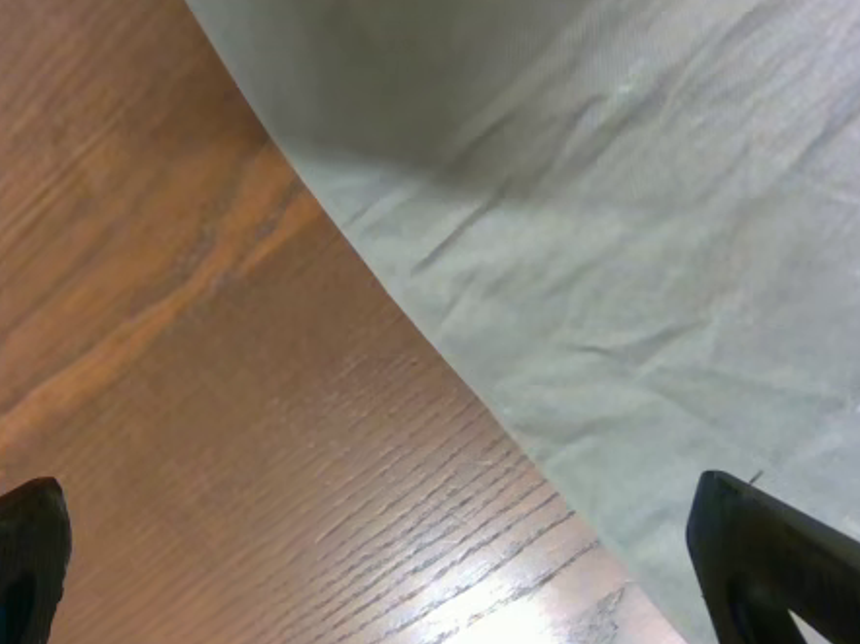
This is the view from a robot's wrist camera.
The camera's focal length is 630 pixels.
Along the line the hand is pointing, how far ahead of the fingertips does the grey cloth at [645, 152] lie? 13.9 cm.
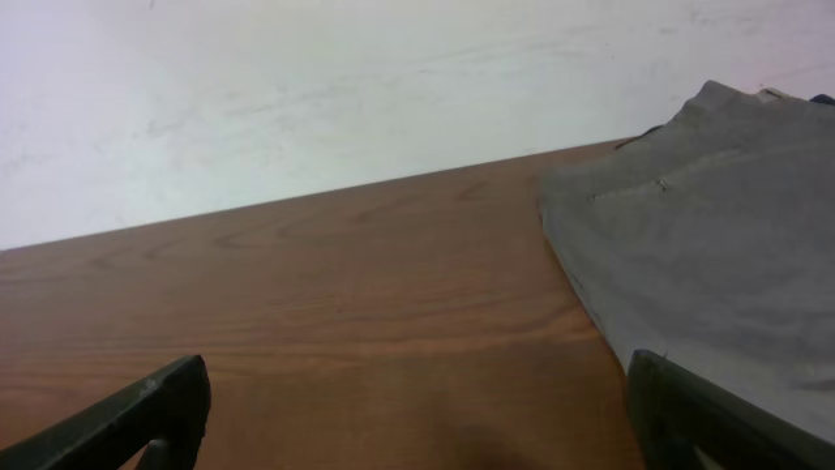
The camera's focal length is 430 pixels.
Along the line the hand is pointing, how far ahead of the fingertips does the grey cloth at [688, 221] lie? 24.3 cm.
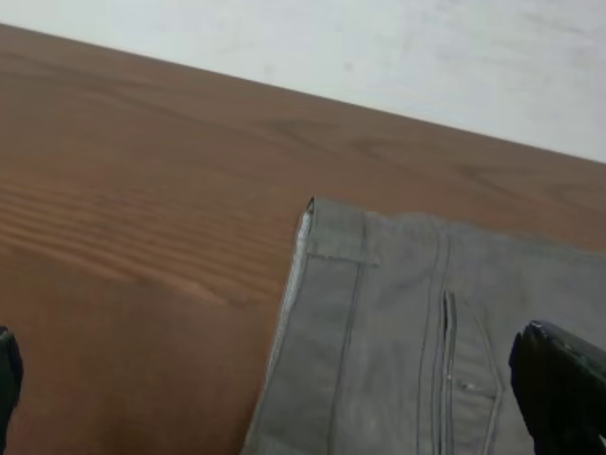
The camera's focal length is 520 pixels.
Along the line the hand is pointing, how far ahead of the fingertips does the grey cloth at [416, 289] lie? 21.6 cm.
